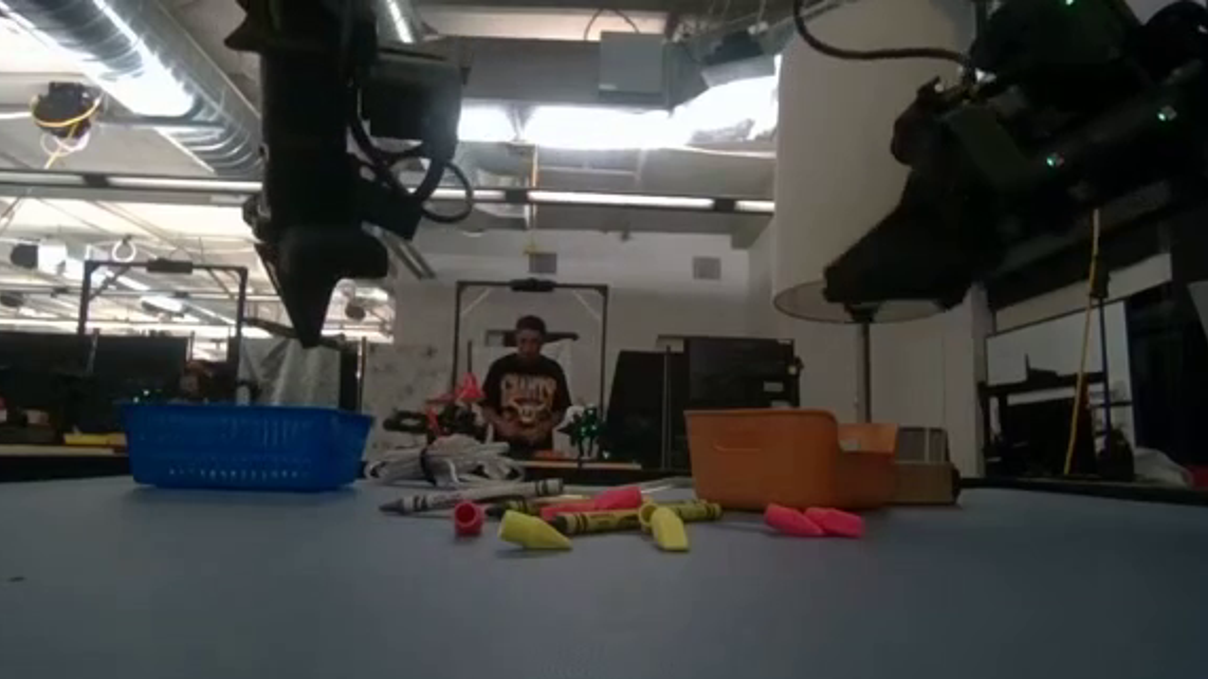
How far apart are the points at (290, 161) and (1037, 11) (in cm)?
47.0
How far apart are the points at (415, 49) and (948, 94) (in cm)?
35.2
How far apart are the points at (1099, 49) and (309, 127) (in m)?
0.478
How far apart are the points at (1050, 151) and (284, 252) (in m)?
0.461
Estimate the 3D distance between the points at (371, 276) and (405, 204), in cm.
9.1
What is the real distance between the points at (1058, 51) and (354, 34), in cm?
43.6
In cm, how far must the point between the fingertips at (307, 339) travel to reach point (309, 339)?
0.8
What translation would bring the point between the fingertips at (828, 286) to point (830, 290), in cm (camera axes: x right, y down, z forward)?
0.6, 0.1, 1.4
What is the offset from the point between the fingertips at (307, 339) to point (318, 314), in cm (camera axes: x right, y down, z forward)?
1.5, -1.8, -1.6
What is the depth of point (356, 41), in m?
0.472
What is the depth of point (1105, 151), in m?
0.384
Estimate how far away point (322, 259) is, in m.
0.431
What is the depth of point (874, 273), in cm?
41.4
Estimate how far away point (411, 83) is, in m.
0.468
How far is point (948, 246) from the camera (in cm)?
38.7
